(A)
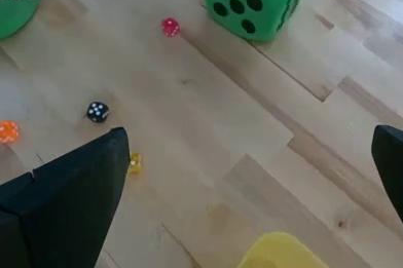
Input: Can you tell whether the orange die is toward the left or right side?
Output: left
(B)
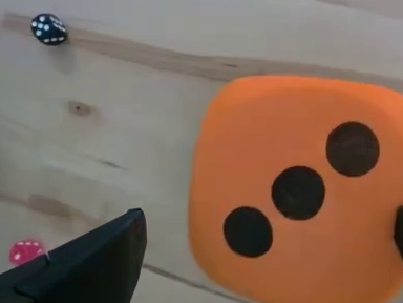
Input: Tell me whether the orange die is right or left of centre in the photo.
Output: right
